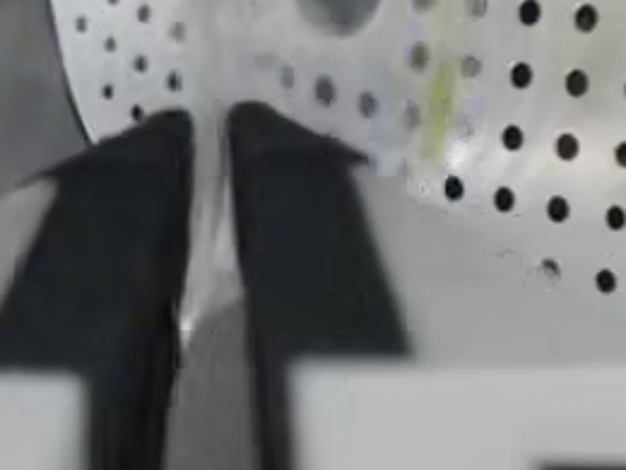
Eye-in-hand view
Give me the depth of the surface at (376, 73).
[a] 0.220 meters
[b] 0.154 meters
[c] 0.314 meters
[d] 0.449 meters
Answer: a
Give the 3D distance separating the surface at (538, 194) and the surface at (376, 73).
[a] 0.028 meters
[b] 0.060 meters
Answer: a
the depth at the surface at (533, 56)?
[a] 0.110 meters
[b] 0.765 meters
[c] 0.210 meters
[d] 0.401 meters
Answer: c
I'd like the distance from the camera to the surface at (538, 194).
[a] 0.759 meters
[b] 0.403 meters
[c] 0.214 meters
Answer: c
